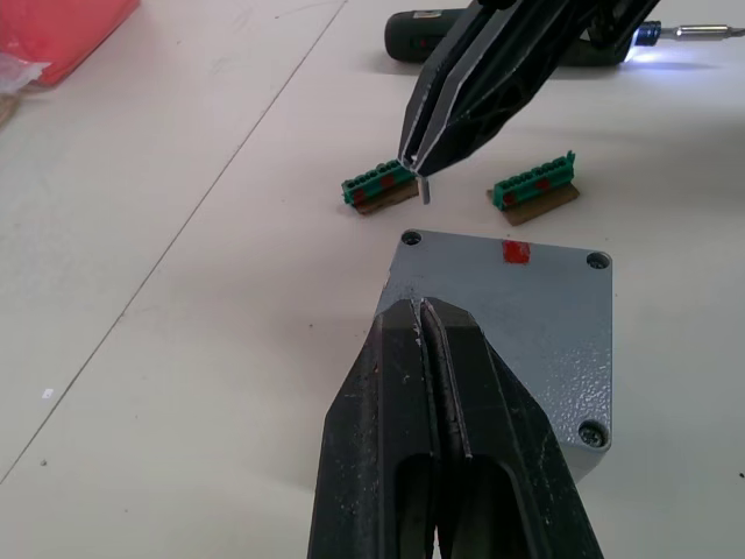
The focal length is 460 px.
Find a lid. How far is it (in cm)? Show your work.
Position in the image: (501, 315)
Edges: (425, 229), (611, 382)
Apparent span = sqrt((611 - 425)**2 + (382 - 229)**2) = 241 px
True span ~ 8.3 cm
Distance = focal length * true span / apparent span = 460 * 8.3 / 241 = 15.8 cm
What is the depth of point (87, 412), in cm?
21.8
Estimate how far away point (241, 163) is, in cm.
31.7
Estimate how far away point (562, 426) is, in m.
0.127
